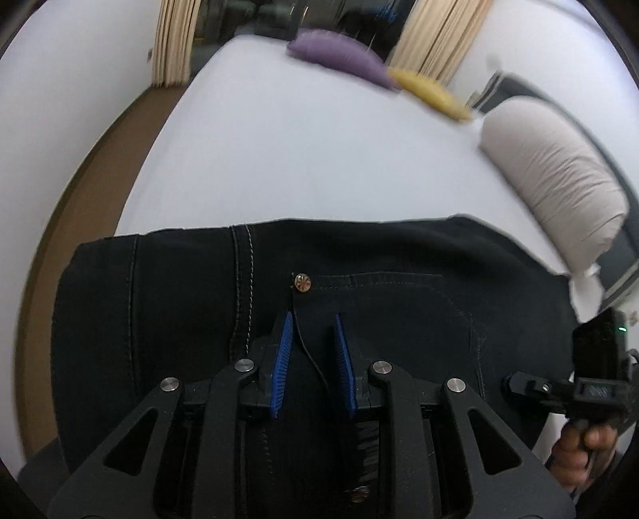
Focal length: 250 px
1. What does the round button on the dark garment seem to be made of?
It seems to be made of copper-coloured metal.
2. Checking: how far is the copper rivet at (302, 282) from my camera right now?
Around 13 centimeters.
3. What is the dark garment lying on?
It is lying on a bed with a white cover.
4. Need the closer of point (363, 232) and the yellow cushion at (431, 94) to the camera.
Point (363, 232).
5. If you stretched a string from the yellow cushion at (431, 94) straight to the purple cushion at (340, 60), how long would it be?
Around 44 centimeters.
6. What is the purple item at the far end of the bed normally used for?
Resting against or decoration
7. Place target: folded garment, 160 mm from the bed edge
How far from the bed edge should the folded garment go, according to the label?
160 mm
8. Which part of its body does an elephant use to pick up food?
An elephant uses its trunk to pick up food.
